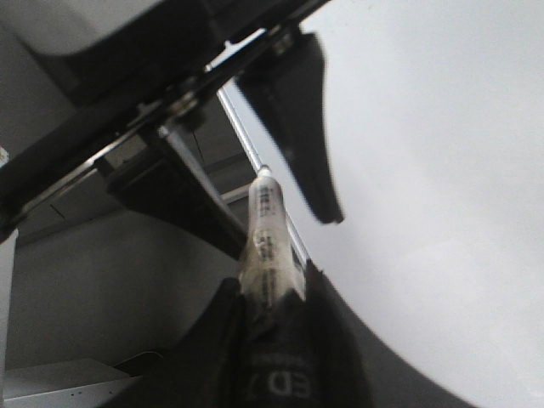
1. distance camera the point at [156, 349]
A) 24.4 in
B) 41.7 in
B
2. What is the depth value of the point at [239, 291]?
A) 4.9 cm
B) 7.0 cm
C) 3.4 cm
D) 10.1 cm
D
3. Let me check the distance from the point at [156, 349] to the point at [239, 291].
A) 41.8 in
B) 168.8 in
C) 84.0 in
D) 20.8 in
A
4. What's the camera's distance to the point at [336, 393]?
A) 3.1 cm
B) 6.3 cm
B
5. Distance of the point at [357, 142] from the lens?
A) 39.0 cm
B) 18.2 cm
A
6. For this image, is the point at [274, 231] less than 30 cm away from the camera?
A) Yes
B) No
A
